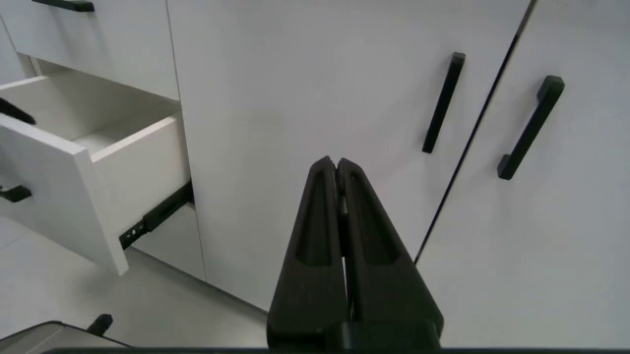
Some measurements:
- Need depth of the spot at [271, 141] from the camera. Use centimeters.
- 46.4 cm
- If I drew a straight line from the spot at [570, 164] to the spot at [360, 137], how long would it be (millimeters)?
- 228 mm
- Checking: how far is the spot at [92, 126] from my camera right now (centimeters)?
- 70.9 cm
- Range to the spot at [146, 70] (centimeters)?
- 49.3 cm
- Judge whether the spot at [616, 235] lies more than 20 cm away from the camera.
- yes
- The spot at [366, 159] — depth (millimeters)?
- 424 mm
